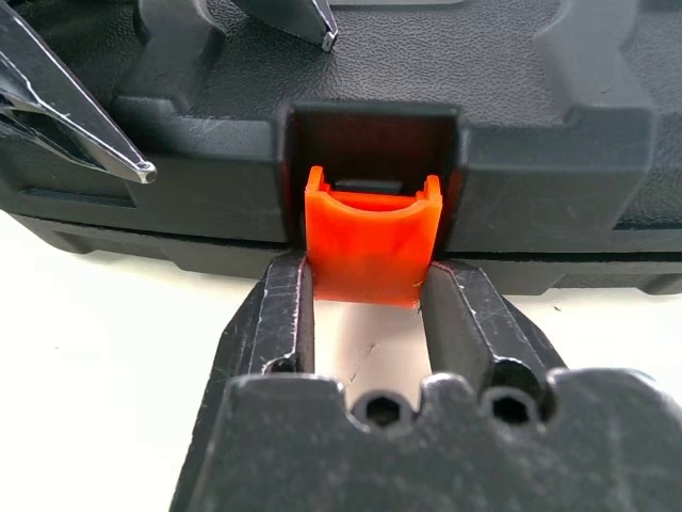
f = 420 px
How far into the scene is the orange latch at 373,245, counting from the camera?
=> 3.4 inches
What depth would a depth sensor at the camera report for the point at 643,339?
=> 4.6 inches
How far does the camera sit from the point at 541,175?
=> 3.1 inches
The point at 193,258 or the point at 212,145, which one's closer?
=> The point at 212,145
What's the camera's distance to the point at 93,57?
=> 3.8 inches
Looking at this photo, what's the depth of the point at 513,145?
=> 3.1 inches
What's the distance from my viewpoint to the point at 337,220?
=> 3.3 inches
